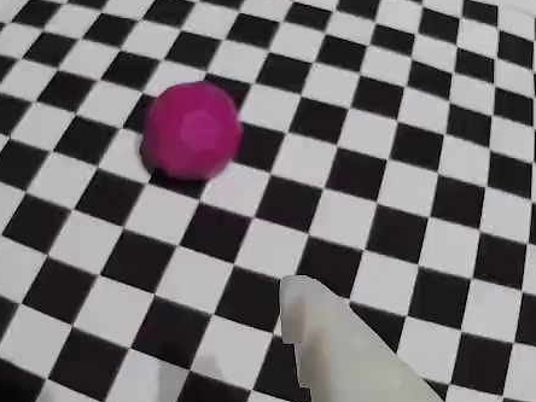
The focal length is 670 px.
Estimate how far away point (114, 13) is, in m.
0.293
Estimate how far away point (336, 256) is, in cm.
22.1
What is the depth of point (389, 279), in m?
0.215
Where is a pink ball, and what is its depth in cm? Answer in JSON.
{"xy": [191, 139], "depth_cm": 21.7}
